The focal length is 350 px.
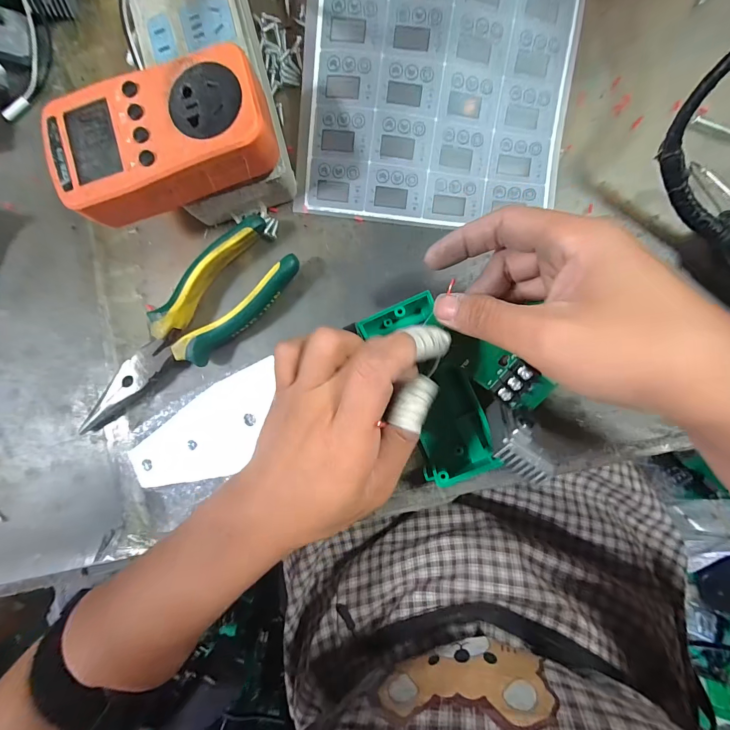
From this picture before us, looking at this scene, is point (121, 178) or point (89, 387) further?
point (89, 387)

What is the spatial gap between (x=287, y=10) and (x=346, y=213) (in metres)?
0.16

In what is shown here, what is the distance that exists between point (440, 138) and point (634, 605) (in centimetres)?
40.1

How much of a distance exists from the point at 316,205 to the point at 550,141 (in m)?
0.17

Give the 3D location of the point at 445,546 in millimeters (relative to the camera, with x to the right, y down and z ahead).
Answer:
(74, 166, 316)

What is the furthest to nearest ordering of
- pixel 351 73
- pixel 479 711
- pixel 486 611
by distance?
pixel 486 611 → pixel 351 73 → pixel 479 711

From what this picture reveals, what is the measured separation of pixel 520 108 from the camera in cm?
23.8

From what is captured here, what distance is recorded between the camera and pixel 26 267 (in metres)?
0.27

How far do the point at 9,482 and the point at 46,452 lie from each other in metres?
0.04

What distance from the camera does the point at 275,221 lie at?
253 mm

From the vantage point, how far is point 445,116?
234 millimetres

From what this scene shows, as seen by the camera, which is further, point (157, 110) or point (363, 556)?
point (363, 556)

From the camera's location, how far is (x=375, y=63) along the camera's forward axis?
22.6 cm

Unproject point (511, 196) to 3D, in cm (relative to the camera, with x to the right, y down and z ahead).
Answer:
(10.3, -11.8, 24.3)

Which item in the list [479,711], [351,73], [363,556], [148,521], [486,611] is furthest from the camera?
[363,556]

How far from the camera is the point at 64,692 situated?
0.601 ft

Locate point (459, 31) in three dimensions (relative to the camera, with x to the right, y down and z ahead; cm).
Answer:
(6.1, -21.4, 22.3)

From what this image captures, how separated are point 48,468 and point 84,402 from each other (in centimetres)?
5.7

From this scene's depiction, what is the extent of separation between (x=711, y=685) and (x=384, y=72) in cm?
146.0

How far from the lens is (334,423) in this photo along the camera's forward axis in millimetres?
158

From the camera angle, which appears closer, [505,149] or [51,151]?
[51,151]

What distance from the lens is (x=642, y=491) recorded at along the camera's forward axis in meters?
0.35

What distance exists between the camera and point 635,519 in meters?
0.36
